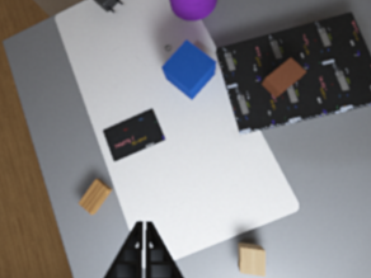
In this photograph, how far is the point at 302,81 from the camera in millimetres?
420

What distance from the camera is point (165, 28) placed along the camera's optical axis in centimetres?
46.2

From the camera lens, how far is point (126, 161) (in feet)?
1.45

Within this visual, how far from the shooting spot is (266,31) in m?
0.45

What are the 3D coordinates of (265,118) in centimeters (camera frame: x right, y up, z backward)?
(10.5, 2.9, -41.8)

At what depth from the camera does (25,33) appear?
47.9 centimetres

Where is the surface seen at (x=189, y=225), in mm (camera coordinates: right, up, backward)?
(4, -116, -426)

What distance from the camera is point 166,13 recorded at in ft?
1.53

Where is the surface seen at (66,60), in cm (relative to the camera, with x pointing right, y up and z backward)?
(-19.9, 13.2, -46.8)

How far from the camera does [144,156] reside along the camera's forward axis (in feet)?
1.44

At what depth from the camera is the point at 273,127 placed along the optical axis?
1.427 ft

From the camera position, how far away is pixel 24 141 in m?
1.34
